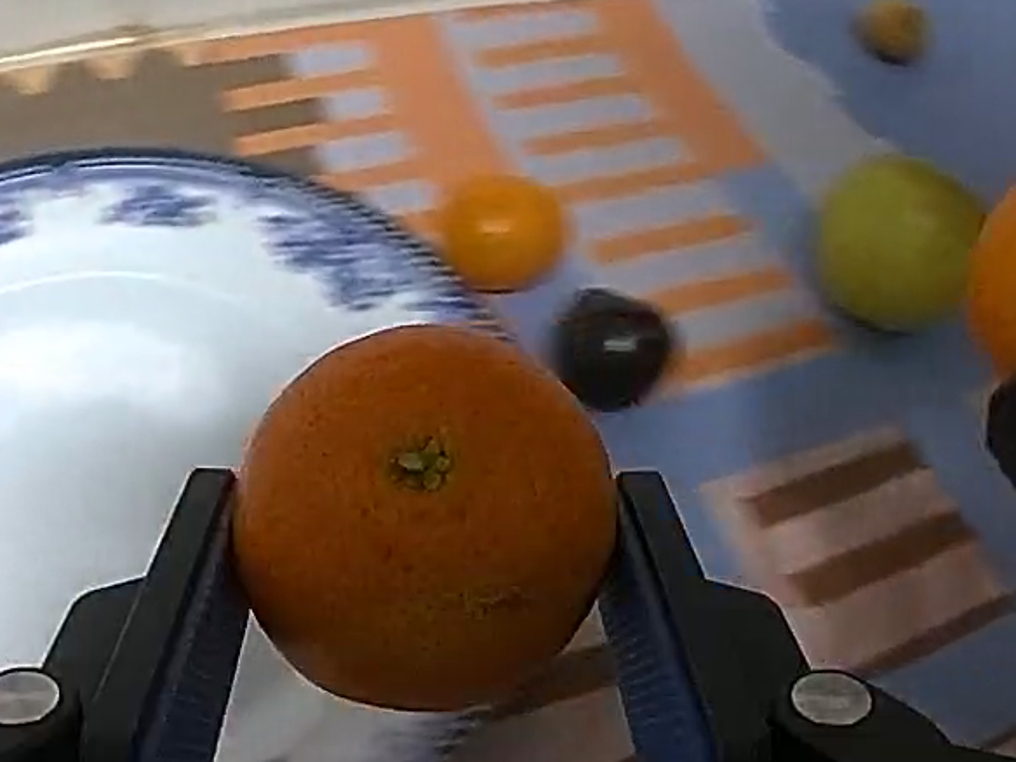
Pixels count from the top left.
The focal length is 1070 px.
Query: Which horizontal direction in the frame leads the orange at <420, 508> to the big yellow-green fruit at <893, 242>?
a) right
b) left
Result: a
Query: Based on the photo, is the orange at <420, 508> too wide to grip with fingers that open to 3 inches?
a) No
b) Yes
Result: a
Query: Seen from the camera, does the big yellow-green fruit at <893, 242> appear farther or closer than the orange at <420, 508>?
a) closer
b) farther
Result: b
